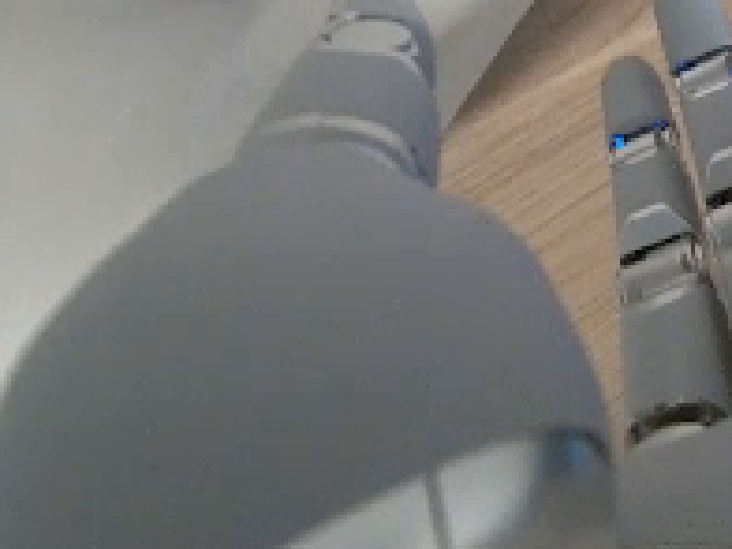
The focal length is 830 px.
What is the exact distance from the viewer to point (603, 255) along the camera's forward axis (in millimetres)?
281

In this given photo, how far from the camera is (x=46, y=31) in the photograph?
17.3 cm

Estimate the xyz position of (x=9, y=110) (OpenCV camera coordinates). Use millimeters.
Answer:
(-60, -29, 179)

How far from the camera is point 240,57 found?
7.40 inches

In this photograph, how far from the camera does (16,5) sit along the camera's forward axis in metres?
0.168

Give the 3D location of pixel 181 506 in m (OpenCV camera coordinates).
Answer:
(-0.009, 0.012, 0.056)

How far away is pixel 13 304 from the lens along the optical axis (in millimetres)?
206

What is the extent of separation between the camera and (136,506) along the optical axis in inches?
2.26

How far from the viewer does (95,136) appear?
0.618 ft

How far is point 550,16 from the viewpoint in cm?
21.0

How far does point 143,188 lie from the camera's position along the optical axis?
0.654 feet
